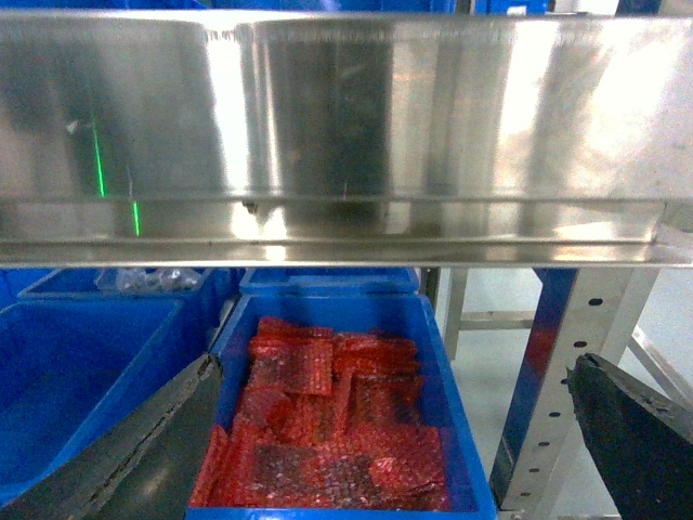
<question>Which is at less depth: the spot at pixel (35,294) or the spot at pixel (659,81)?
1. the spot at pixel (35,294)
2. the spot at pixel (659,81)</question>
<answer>2</answer>
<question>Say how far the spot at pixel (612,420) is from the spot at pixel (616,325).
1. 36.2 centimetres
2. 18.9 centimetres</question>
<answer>1</answer>
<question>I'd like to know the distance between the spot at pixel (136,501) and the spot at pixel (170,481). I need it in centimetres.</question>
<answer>1.0 centimetres</answer>
